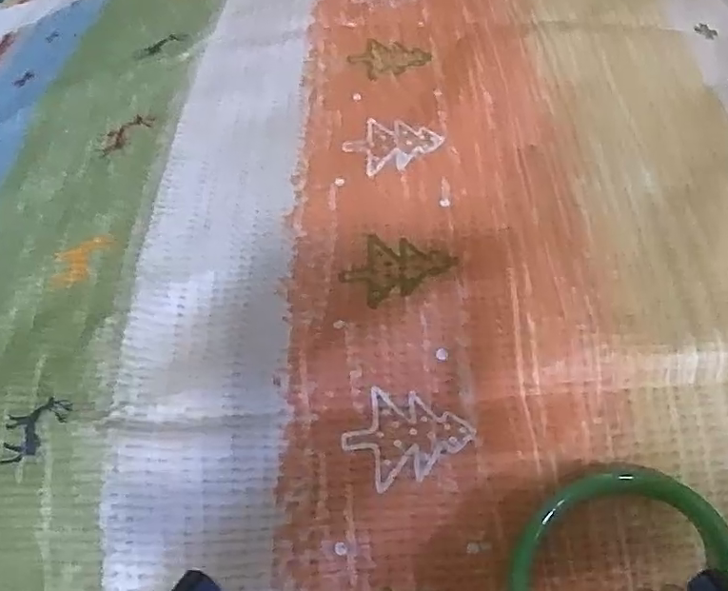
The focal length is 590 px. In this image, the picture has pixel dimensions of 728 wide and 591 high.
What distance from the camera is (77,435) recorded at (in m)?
0.192

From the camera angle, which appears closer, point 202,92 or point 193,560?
point 193,560

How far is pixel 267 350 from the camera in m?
0.203

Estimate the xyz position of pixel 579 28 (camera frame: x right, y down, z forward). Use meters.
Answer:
(0.114, -0.159, 0.295)

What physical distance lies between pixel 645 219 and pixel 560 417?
0.094 m

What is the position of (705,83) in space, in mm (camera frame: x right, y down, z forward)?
(173, -124, 261)

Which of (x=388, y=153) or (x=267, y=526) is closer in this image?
(x=267, y=526)

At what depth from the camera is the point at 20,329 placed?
0.227 m

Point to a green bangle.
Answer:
[543, 541]

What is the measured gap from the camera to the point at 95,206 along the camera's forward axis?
26.0cm

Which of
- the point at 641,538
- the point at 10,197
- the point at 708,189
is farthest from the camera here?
the point at 10,197

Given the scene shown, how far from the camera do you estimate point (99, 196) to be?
0.865 feet

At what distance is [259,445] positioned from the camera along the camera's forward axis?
184mm

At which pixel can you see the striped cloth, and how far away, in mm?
(157, 265), 231 mm

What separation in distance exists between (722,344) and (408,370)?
11.3cm

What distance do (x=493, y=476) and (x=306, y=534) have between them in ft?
0.199

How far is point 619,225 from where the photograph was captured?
0.214 m

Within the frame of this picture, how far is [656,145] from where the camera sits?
237 millimetres

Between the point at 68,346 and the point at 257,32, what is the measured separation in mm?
208
